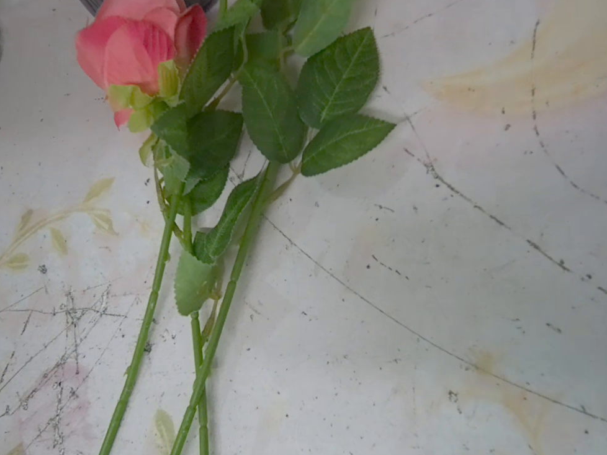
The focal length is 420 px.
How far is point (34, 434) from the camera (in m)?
0.287
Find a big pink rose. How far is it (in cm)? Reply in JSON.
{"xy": [145, 30], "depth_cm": 23.1}
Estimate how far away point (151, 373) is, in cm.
25.8
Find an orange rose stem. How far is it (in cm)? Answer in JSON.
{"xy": [170, 219], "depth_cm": 24.3}
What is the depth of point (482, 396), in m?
0.187
